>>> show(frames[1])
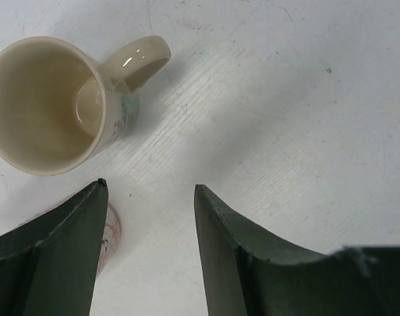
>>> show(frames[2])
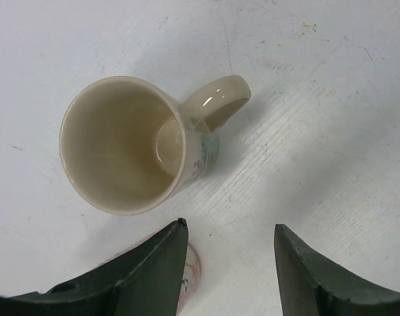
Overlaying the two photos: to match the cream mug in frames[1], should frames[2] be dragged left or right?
left
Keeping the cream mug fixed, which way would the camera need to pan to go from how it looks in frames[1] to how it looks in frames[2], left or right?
left
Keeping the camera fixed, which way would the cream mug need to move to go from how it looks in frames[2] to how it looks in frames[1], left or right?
left
